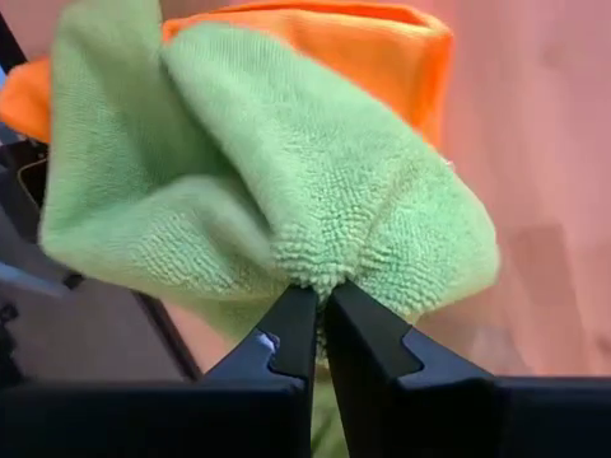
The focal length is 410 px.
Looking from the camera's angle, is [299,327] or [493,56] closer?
[299,327]

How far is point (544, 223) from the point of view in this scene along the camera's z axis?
9.63 inches

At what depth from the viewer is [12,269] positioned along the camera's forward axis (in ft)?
4.645

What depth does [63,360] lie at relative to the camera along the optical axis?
1606 millimetres

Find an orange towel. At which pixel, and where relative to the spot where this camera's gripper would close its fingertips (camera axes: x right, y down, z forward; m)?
(329, 38), offset (0.005, -0.110, 0.091)

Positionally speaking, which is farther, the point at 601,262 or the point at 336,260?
the point at 601,262

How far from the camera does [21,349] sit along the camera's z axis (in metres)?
1.627

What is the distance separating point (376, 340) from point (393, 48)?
6.47 inches

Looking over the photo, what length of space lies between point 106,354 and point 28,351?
37.2 centimetres

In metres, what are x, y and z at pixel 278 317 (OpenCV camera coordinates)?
(-0.005, 0.017, 0.078)

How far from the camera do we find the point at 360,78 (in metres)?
0.205

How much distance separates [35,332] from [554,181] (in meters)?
1.849

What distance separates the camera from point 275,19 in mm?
205

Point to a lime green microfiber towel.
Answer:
(265, 191)

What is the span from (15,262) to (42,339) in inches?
13.69

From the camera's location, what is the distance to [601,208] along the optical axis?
0.775 feet

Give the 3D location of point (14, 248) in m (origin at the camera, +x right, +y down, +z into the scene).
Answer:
(-1.016, 0.069, 1.399)

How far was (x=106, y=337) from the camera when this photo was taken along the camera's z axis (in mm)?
1511

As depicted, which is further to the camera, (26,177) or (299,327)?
(26,177)
